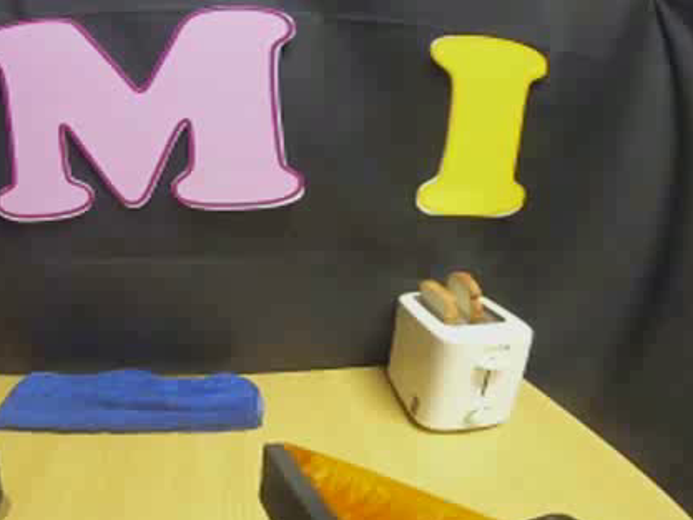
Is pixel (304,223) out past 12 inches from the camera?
yep
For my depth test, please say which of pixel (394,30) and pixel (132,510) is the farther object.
pixel (394,30)
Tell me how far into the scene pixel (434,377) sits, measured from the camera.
26.8 inches
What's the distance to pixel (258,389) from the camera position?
29.7 inches
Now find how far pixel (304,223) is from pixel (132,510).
17.3 inches
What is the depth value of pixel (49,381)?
26.6 inches
